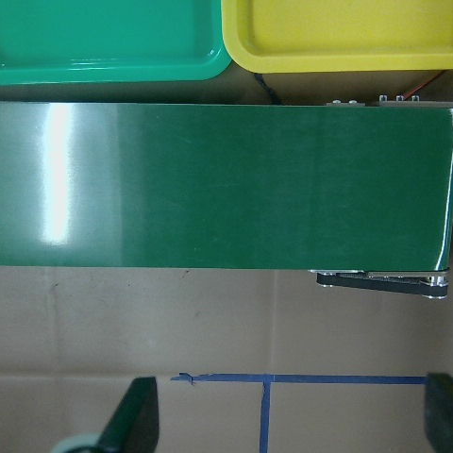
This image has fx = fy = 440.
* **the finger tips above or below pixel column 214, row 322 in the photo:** below
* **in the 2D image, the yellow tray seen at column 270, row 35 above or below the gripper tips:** above
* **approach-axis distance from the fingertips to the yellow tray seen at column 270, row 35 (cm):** 28.8
